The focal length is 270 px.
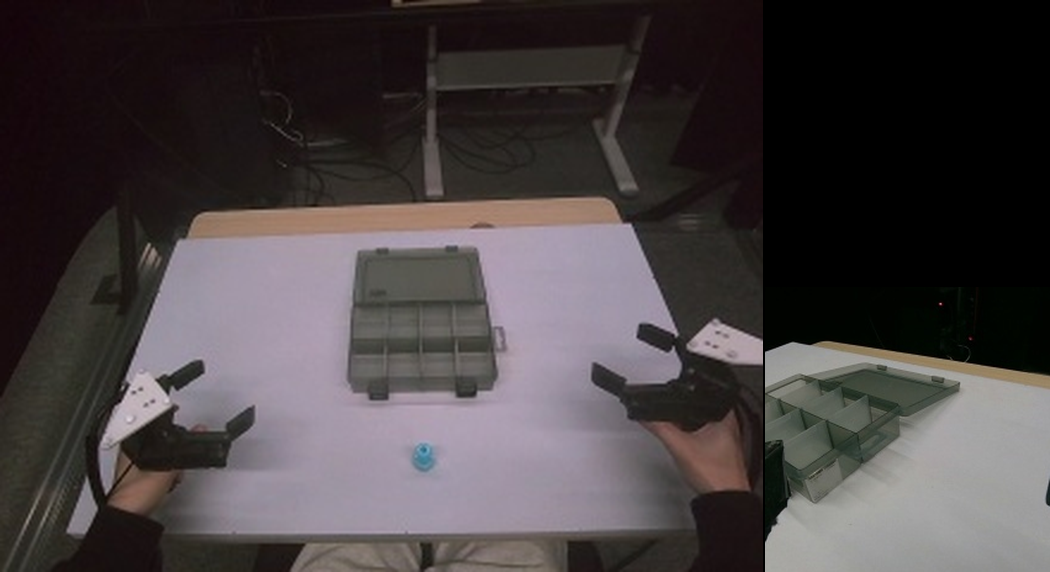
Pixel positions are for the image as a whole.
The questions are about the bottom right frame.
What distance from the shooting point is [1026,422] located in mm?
317

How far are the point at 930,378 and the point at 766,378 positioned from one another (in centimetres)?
32.4

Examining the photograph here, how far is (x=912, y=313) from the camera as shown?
153.8cm

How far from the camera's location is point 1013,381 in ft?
1.402

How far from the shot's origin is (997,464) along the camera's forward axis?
263mm

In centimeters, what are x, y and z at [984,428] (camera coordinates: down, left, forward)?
(-0.1, -8.7, 31.5)

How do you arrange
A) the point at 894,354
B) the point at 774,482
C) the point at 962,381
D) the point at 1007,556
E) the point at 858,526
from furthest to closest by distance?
the point at 894,354 > the point at 962,381 > the point at 858,526 > the point at 1007,556 > the point at 774,482

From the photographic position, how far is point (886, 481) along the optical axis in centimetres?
25.6

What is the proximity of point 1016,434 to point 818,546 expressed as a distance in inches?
8.89

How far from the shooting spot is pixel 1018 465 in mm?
257

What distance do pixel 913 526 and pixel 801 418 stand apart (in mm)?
184

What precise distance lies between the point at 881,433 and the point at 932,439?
0.223 ft

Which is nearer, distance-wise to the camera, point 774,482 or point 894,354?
point 774,482

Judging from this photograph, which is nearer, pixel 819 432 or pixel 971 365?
pixel 819 432

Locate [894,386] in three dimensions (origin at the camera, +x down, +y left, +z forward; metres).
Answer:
(-0.068, 0.020, 0.423)

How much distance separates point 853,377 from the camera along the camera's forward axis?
0.456 metres

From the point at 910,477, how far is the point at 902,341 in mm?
1517

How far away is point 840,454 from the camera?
0.235 m

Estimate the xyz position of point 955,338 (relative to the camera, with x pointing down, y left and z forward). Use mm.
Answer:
(-568, -296, 1687)

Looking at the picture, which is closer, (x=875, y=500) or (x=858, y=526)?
(x=858, y=526)

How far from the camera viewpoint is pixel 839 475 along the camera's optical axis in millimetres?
249

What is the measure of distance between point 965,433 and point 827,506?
0.170 metres

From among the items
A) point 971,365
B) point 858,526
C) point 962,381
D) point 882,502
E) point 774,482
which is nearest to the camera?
point 774,482
